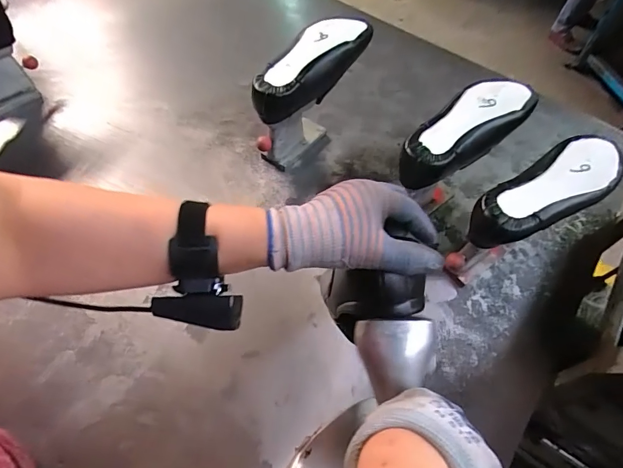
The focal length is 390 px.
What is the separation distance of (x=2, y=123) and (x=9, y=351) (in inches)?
18.86

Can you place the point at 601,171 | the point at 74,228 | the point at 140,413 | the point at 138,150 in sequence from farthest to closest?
the point at 138,150 > the point at 601,171 > the point at 140,413 > the point at 74,228

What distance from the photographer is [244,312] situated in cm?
57.2

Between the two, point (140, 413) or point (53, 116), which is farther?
point (53, 116)

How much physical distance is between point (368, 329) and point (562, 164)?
42.6 cm

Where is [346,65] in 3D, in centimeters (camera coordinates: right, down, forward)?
(6.0, -29.3, 68.5)

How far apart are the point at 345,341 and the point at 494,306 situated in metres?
0.254

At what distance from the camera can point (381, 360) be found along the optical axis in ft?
1.017

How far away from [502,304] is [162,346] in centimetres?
52.8

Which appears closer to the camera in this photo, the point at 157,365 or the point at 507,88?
the point at 157,365

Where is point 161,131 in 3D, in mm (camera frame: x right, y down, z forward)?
(-301, -206, 790)

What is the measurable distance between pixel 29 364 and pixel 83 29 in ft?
2.963

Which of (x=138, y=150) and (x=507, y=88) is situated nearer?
(x=507, y=88)

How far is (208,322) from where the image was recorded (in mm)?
323

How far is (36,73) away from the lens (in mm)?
820

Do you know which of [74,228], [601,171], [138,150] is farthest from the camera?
[138,150]

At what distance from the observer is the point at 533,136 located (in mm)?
842

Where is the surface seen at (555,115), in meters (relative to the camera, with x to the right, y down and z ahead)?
(0.533, -0.258, 0.859)

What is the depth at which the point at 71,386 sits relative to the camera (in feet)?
1.698

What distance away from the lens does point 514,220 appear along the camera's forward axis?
0.506 metres

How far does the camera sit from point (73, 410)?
0.501 m

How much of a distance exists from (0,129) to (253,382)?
0.712m

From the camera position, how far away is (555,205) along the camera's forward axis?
529 millimetres
